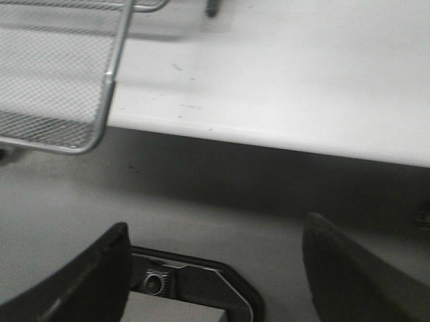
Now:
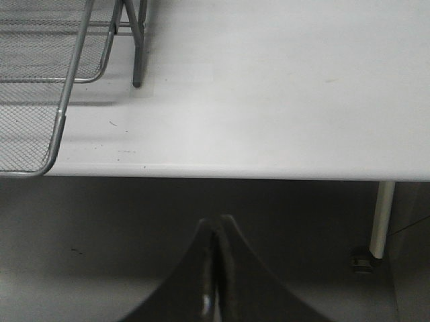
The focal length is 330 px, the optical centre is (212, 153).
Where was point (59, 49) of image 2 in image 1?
out of view
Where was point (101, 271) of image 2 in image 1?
[155, 191]
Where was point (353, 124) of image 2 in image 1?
out of view
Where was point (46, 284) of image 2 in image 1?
[105, 195]
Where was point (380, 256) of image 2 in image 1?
out of view
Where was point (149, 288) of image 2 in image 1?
[200, 214]
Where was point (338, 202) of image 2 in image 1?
hidden
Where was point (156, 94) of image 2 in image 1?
[235, 30]
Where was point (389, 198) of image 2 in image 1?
out of view
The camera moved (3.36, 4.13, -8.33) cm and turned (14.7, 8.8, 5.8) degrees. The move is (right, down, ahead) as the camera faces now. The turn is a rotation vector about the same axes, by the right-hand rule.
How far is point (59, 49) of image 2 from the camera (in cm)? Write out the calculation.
Match in image 1: out of view, so can't triangulate
Estimated depth ≈ 44.0 cm
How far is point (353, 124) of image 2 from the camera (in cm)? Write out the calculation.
Match in image 1: out of view, so can't triangulate
Estimated depth ≈ 38.7 cm
